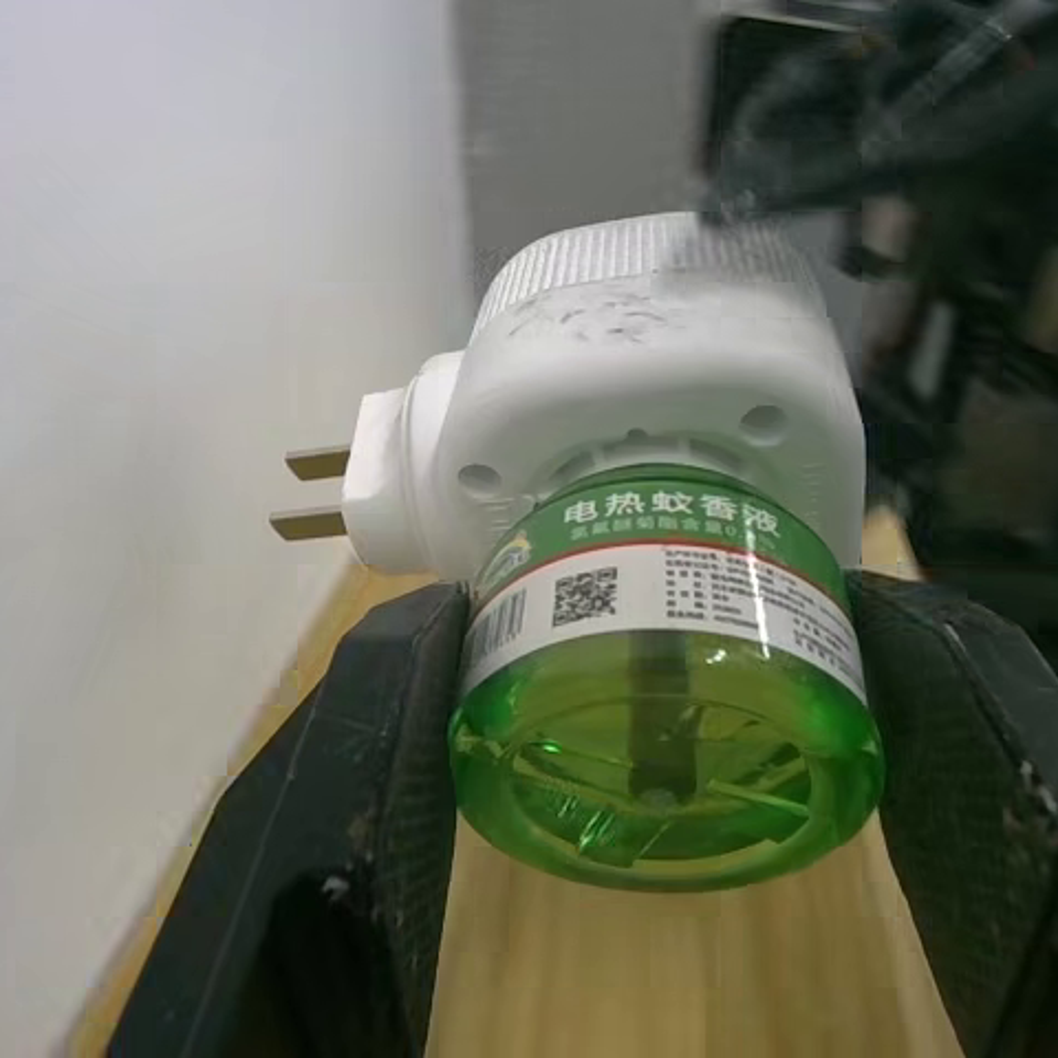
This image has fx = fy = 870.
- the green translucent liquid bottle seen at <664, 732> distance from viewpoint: 7.3 cm
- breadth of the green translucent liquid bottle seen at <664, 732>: 3.5 cm
